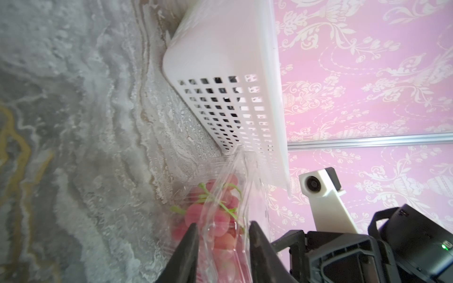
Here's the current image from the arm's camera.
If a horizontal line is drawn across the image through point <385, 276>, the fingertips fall above it.
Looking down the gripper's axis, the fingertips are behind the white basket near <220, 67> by 66 mm.
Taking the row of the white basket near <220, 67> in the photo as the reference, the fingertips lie below it.
